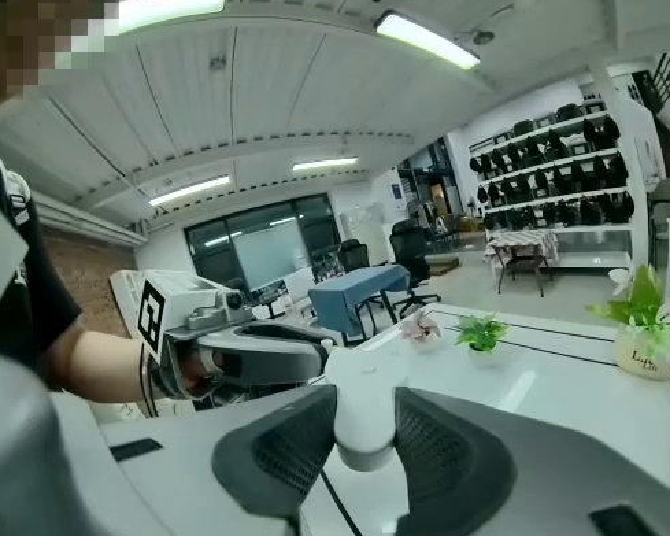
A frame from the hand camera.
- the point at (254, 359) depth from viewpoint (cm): 14
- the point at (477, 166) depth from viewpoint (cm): 238
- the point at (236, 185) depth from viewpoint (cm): 405
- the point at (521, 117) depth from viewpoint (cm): 374
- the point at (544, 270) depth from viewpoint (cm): 204
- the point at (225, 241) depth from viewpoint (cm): 465
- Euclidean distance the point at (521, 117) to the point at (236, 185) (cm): 761
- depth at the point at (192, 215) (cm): 425
